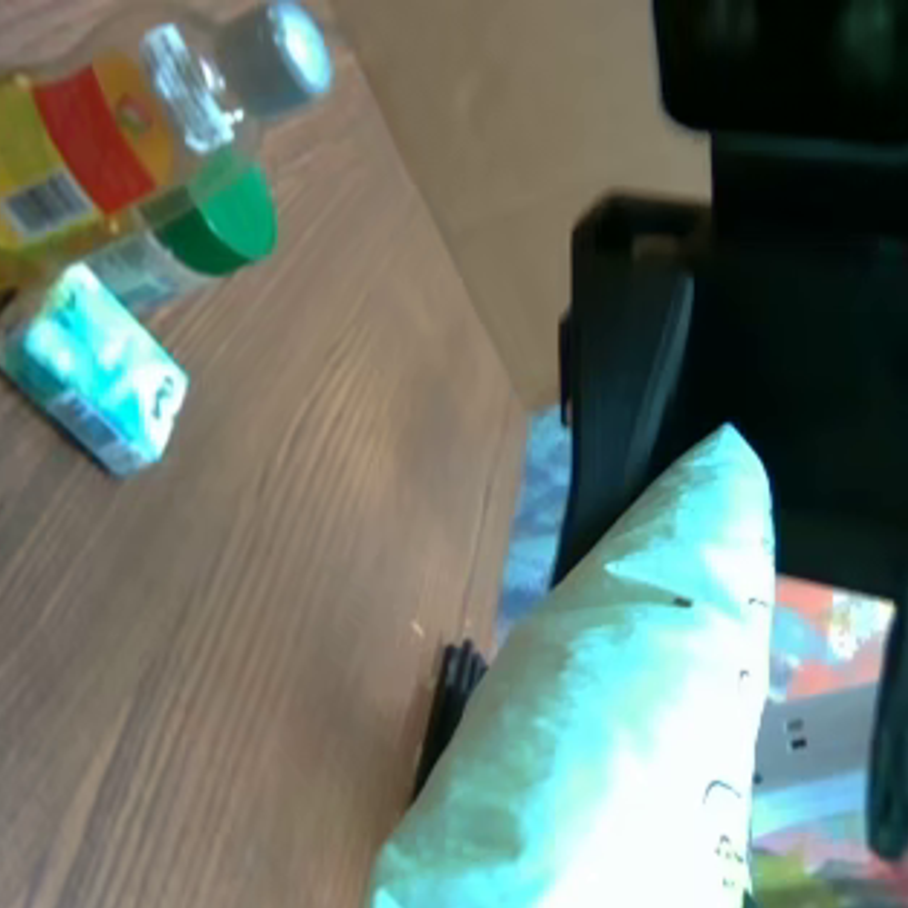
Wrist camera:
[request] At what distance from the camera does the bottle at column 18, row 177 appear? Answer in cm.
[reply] Roughly 31.2 cm.
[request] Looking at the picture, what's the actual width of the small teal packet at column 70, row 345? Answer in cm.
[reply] About 5.0 cm across.
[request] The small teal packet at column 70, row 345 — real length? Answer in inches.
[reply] 3.1 in.
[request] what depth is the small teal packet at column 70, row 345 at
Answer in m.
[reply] Depth: 0.355 m.
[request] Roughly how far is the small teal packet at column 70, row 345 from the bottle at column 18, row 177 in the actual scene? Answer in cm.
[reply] Around 6.5 cm.
